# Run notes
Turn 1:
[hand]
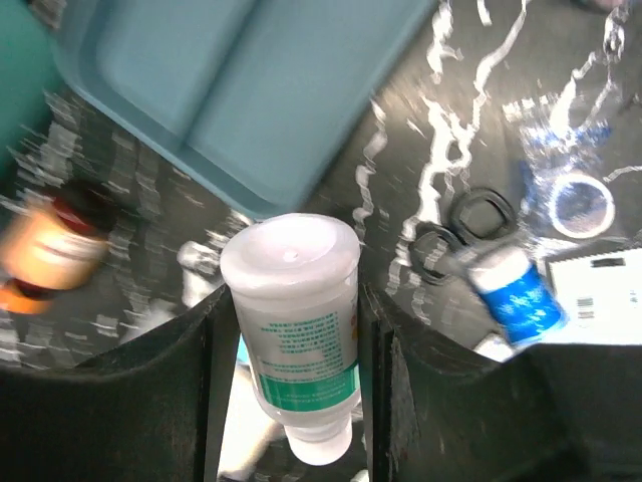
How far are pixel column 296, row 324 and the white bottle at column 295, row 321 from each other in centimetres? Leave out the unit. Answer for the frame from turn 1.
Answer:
0.1
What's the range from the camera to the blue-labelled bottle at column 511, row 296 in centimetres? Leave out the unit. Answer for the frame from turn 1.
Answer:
19.0
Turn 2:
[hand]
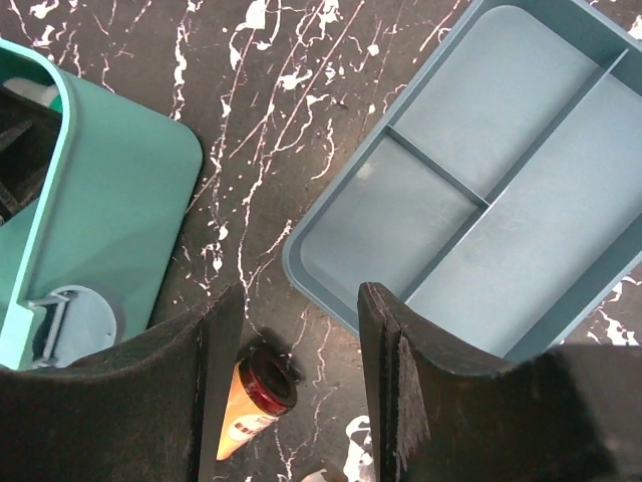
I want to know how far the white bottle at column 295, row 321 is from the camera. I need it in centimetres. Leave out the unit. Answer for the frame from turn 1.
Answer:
11.8
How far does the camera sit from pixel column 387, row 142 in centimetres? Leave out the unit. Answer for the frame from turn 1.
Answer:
21.8
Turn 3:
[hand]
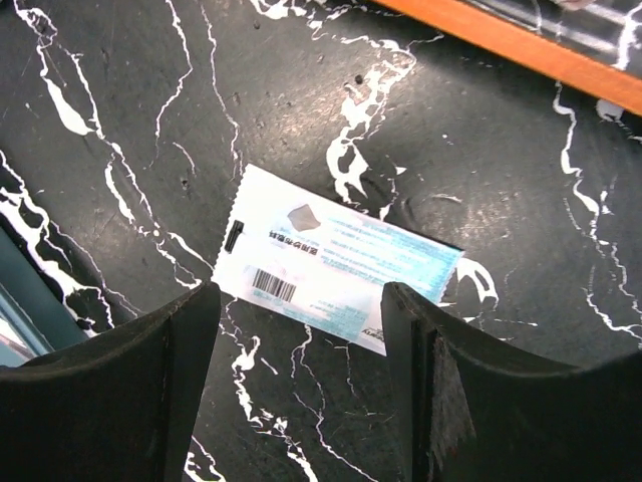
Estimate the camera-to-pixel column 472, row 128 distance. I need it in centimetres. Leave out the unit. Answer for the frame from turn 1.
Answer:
20.8
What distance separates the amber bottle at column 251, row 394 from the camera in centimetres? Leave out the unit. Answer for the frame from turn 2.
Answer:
23.1
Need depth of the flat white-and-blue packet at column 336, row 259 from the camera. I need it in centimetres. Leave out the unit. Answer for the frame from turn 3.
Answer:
17.6
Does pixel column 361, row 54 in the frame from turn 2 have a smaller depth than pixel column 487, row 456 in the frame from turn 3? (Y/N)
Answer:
N
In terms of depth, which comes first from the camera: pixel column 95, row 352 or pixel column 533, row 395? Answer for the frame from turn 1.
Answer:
pixel column 533, row 395
